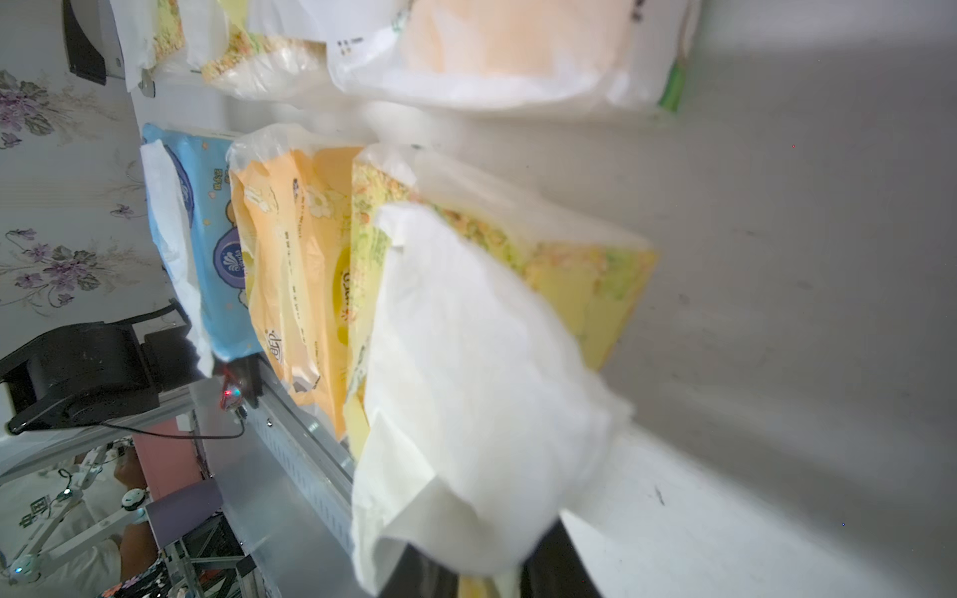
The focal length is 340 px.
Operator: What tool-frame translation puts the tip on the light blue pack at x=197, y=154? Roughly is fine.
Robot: 158 mm to the left, 71 mm up and 133 mm forward.
